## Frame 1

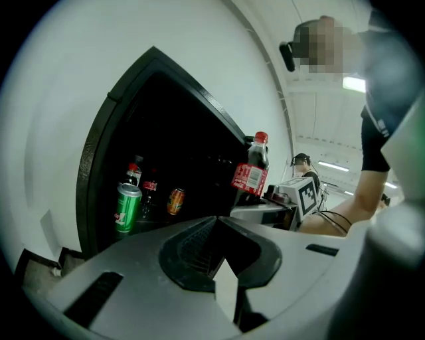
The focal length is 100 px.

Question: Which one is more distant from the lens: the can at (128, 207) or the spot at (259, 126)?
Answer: the spot at (259, 126)

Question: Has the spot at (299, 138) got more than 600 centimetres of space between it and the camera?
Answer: no

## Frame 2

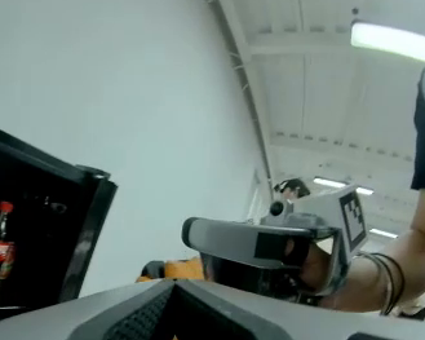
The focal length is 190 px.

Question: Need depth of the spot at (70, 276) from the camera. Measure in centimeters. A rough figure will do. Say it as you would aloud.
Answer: thirty centimetres

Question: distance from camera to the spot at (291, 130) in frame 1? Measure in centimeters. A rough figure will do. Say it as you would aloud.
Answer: two hundred two centimetres

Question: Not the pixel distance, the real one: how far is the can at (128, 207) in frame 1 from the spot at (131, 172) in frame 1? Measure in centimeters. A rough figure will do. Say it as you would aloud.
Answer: eleven centimetres

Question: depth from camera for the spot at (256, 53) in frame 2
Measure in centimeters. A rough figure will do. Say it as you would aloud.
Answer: one hundred seventy-two centimetres

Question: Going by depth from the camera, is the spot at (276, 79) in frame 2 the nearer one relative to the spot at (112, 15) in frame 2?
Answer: no

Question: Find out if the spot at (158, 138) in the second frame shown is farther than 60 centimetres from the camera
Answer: yes

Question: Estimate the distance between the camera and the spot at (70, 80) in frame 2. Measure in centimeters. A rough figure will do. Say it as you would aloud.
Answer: sixty centimetres

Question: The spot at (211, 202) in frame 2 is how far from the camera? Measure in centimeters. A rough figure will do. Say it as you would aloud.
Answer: one hundred ninety-two centimetres

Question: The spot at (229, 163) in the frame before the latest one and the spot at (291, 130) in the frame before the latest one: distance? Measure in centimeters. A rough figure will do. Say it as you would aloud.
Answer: two hundred seventy-one centimetres

